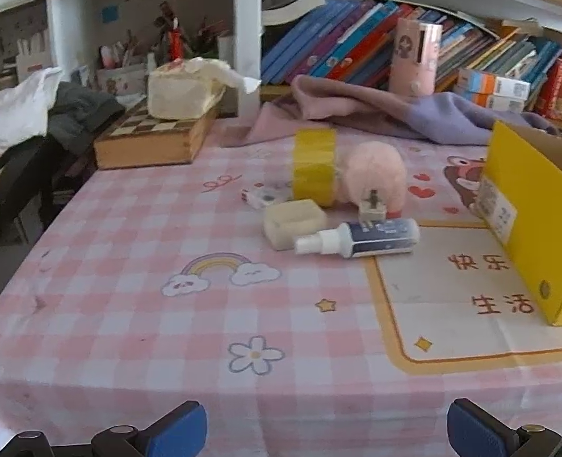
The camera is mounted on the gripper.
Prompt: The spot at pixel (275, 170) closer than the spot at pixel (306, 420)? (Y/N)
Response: N.

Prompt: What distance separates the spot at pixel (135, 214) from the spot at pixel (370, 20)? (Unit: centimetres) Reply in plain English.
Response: A string stretched from the spot at pixel (135, 214) to the spot at pixel (370, 20) would measure 57.7 cm.

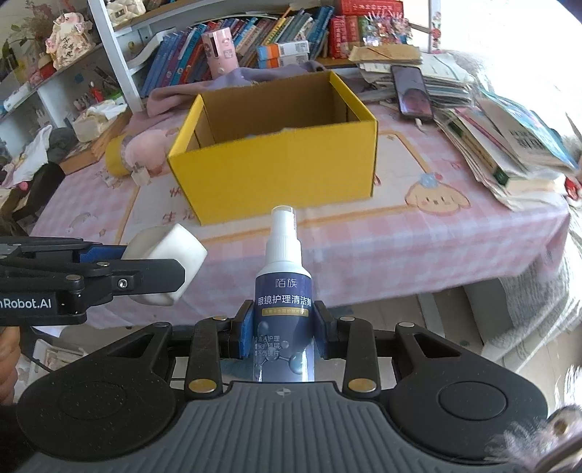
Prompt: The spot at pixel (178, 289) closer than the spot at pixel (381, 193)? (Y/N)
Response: Y.

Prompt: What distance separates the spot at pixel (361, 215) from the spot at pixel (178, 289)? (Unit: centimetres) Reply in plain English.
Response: A string stretched from the spot at pixel (361, 215) to the spot at pixel (178, 289) would measure 26.6 cm.

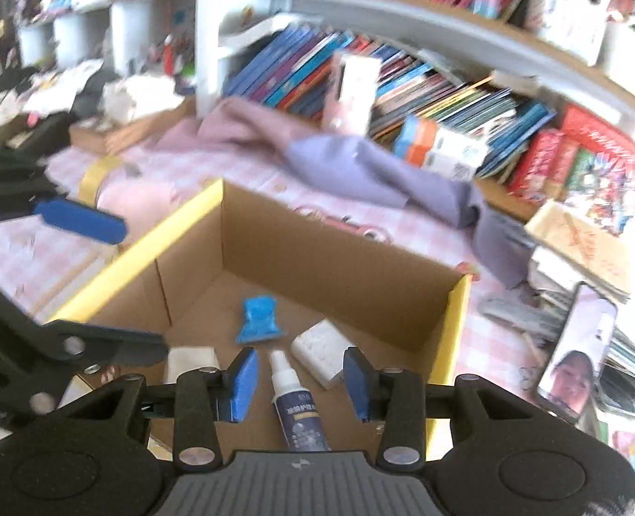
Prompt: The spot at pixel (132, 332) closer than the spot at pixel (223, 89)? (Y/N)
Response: Y.

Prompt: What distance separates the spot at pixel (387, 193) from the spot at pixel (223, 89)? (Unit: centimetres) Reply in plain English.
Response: A string stretched from the spot at pixel (387, 193) to the spot at pixel (223, 89) would measure 44.0 cm.

